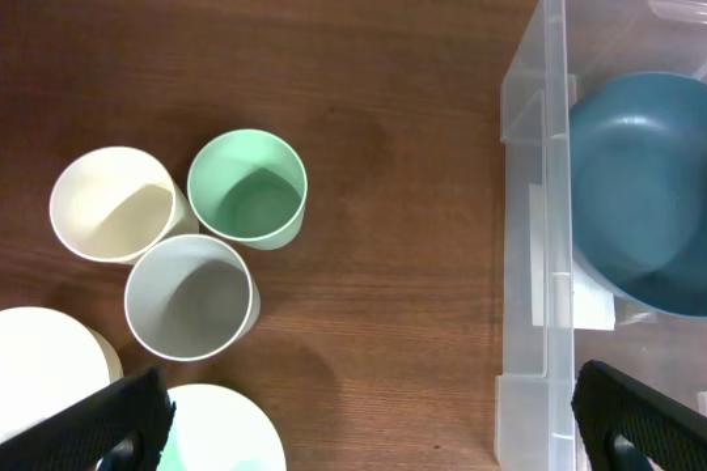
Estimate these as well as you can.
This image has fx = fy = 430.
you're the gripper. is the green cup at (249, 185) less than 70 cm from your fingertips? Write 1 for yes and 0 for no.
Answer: 1
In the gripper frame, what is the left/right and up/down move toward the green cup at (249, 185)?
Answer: 10.5 cm to the left, 4.4 cm down
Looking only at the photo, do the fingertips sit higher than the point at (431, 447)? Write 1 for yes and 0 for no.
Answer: 1
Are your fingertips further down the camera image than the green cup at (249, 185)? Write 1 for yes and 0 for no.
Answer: 1
